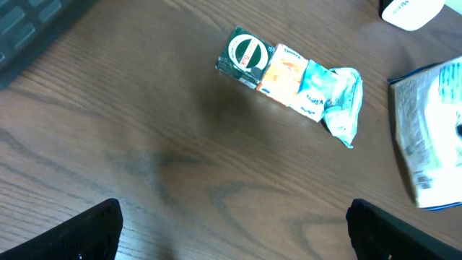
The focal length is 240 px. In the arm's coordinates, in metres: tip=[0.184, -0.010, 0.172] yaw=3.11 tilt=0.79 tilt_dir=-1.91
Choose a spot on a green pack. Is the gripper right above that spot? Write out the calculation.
Green pack: pixel (242, 61)
Spot straight below the gripper: (183, 203)
Error right in the picture ≈ 0.060 m
Error up in the picture ≈ 0.176 m
Picture right, in the arm's axes = (cos(yaw), sin(yaw)) = (cos(3.11), sin(3.11)) = (-1.000, 0.032)
Picture up, in the arm's axes = (-sin(yaw), cos(yaw)) = (-0.032, -1.000)
Move = error right · picture right + error up · picture up = 0.060 · (-1.000, 0.032) + 0.176 · (-0.032, -1.000) = (-0.066, -0.174) m
Goal = tip + move = (0.184, -0.010) + (-0.066, -0.174) = (0.118, -0.184) m
Length of the move = √((-0.066)² + (-0.174)²) = 0.186 m
Lined up (within 0.02 m)? 0.186 ≥ 0.02, so no
